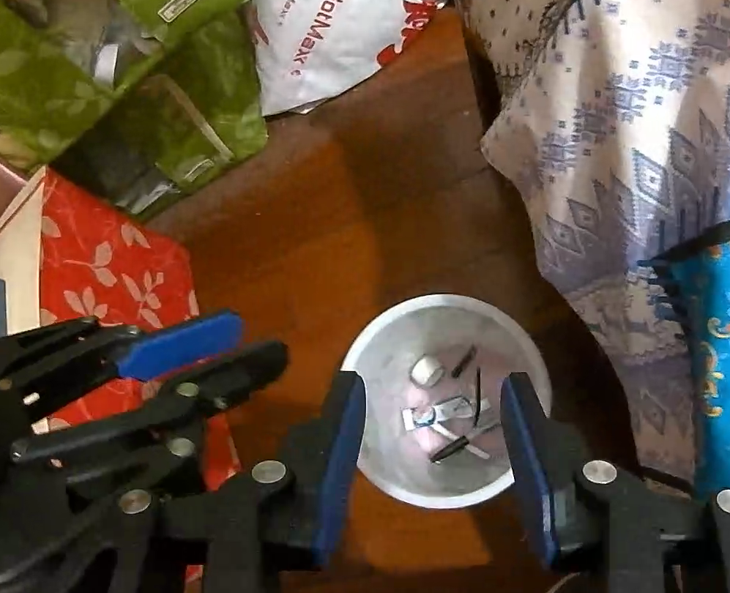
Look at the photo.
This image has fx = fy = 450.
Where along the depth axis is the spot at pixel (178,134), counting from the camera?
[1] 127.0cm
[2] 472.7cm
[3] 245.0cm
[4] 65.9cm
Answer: 4
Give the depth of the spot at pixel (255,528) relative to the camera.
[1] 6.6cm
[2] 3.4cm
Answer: 1
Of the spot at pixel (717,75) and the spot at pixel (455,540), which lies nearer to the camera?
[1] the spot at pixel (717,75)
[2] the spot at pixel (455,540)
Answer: 1
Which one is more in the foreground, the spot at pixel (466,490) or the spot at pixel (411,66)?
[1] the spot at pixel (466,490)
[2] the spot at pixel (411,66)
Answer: 1
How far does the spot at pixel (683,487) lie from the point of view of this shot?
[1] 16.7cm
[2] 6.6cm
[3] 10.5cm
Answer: 1
